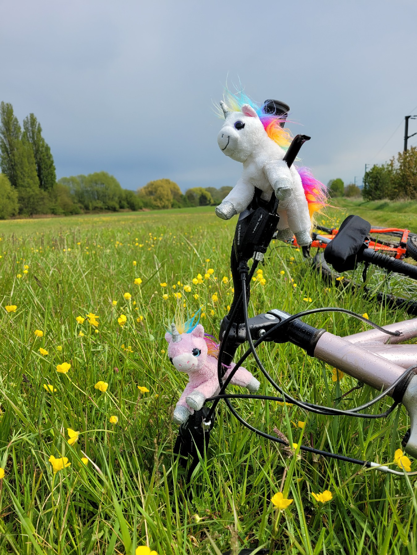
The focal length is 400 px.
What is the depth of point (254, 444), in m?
0.594
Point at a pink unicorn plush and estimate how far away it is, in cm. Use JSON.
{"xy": [200, 368], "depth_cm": 51.1}
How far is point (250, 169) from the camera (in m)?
0.467
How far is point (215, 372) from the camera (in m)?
0.524
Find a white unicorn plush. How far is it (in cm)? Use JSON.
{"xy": [267, 169], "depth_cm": 45.0}
